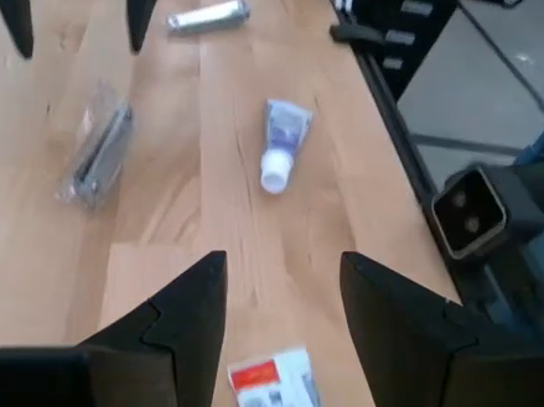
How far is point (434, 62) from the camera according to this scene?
91.41 inches

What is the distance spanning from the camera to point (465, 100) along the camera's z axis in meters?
2.13

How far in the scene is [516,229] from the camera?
21.1 centimetres

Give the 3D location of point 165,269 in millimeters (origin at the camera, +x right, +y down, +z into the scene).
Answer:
(-54, 33, 201)

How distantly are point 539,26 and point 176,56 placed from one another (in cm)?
374.0

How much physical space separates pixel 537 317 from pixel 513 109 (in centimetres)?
237.2

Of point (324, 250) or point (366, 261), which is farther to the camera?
point (324, 250)

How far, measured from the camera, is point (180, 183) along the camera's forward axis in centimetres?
23.8

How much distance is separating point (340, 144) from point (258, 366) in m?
0.18

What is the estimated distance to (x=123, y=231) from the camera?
0.21 metres

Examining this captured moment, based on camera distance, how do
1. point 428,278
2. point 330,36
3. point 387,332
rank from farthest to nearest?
point 330,36 > point 428,278 > point 387,332

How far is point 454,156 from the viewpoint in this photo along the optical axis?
178.2cm

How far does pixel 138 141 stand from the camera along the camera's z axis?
0.25m

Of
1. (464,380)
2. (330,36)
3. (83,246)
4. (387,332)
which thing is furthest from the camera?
(330,36)

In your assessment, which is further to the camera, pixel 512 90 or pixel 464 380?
pixel 512 90

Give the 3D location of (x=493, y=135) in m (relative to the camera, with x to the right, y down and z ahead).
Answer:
(1.064, -0.328, 1.981)

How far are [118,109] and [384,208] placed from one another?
188mm

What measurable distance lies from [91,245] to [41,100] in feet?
0.39

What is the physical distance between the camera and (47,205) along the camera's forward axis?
0.20 m

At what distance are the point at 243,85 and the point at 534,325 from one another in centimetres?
24.5

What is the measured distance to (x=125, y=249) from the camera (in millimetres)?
202

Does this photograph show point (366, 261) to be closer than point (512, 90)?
Yes

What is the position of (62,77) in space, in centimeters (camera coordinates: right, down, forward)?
(-14.6, -8.8, 27.0)
